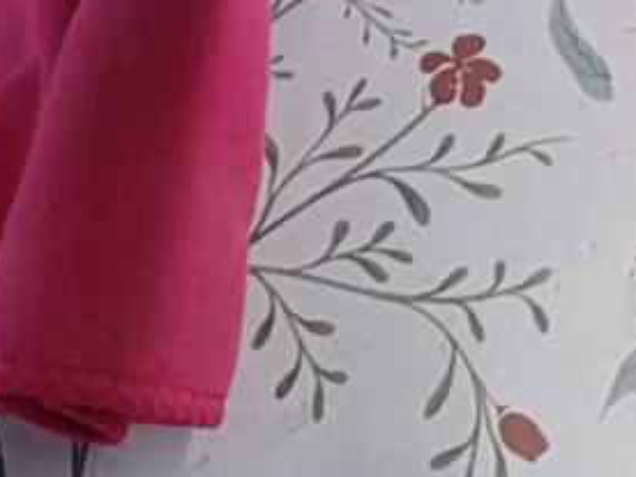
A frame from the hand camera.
From where this photo was taken, how far away is the spot at (88, 187)? About 11.1 centimetres.
Camera distance of the spot at (109, 3)? About 12.0 centimetres.
Guess how far the spot at (222, 116) is from the lens. About 12.7 centimetres.
